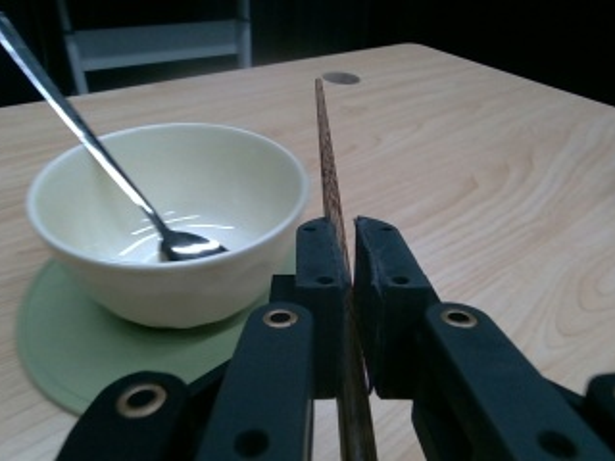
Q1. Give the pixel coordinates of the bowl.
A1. (181, 291)

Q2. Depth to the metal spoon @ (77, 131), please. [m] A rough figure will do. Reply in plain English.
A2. The metal spoon @ (77, 131) sits about 0.20 m away.

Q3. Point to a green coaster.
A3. (77, 350)

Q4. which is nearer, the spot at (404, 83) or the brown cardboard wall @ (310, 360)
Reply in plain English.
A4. I'd need a view that shows the brown cardboard wall, and this one doesn't.

